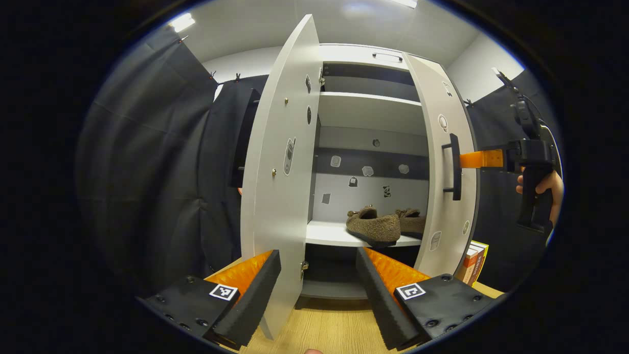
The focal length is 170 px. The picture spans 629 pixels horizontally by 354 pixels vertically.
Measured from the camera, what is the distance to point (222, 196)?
35.39 inches

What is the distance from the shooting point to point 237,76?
906mm

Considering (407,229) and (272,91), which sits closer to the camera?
(272,91)

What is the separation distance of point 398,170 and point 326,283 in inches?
23.16

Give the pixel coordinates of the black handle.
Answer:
(455, 166)

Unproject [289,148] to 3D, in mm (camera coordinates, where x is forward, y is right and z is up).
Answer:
(225, -35, 45)

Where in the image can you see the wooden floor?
(323, 328)

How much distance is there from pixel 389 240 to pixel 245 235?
29.6 centimetres

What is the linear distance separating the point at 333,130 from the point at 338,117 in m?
0.091

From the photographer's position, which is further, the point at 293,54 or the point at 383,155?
the point at 383,155

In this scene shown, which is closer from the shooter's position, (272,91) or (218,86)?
(272,91)

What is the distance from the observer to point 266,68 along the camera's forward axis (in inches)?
37.01

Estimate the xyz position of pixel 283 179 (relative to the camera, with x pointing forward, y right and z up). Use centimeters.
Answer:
(21.2, -4.1, -0.4)

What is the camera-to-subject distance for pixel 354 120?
61.0 centimetres

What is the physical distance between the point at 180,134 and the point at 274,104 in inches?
32.50

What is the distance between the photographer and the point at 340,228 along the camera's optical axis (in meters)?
0.531

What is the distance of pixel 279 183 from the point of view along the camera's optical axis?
0.663ft

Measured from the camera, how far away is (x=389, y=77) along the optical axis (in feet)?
1.502

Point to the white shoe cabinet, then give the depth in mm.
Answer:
(369, 110), 506 mm

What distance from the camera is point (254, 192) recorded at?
14.4 cm
